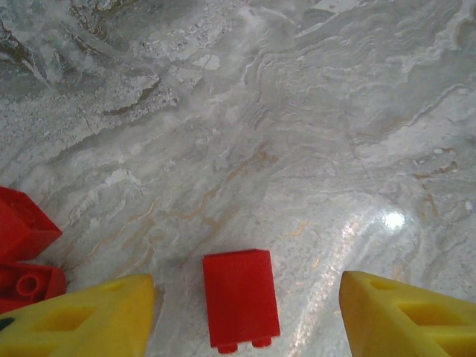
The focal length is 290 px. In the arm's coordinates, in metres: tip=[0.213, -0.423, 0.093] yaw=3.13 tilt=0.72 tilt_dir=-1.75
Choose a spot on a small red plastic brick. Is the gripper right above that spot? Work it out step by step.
Small red plastic brick: pixel (242, 309)
Spot straight below the gripper: (232, 279)
Error right in the image ~ 0.004 m
Error up in the image ~ -0.013 m
Image right, in the arm's axes = (cos(yaw), sin(yaw)) = (cos(3.13), sin(3.13)) = (-1.000, 0.012)
Image up, in the arm's axes = (-sin(yaw), cos(yaw)) = (-0.012, -1.000)
Move = error right * image right + error up * image up = 0.004 * (-1.000, 0.012) + (-0.013) * (-0.012, -1.000) = (-0.004, 0.013) m
New position = tip + move = (0.213, -0.423) + (-0.004, 0.013) = (0.209, -0.410) m
Length of the move = sqrt((-0.004)**2 + 0.013**2) = 0.014 m
Lined up (within 0.02 m)? 0.014 < 0.02, so yes
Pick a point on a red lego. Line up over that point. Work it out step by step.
Red lego: pixel (27, 284)
Spot straight below the gripper: (232, 279)
Error right in the image ~ -0.092 m
Error up in the image ~ -0.003 m
Image right, in the arm's axes = (cos(yaw), sin(yaw)) = (cos(3.13), sin(3.13)) = (-1.000, 0.012)
Image up, in the arm's axes = (-sin(yaw), cos(yaw)) = (-0.012, -1.000)
Move = error right * image right + error up * image up = -0.092 * (-1.000, 0.012) + (-0.003) * (-0.012, -1.000) = (0.092, 0.002) m
New position = tip + move = (0.213, -0.423) + (0.092, 0.002) = (0.305, -0.421) m
Length of the move = sqrt(0.092**2 + 0.002**2) = 0.092 m
Lined up before moving (within 0.02 m)? 0.092 >= 0.02, so no
